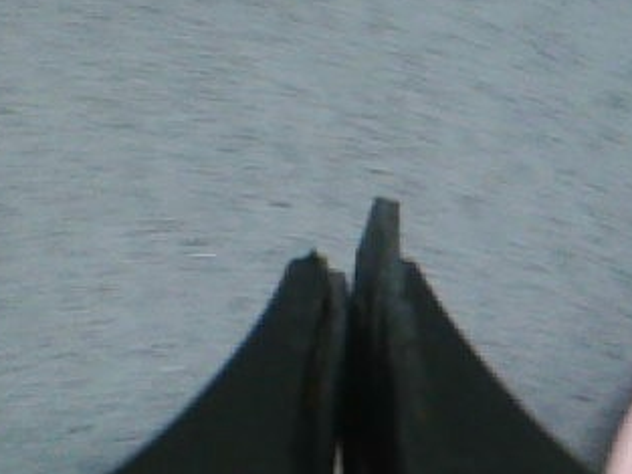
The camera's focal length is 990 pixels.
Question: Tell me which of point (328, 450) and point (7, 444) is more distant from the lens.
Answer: Point (7, 444).

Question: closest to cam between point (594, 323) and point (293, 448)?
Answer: Point (293, 448), I think.

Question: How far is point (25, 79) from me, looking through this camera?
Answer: I'd say 13.9 inches.

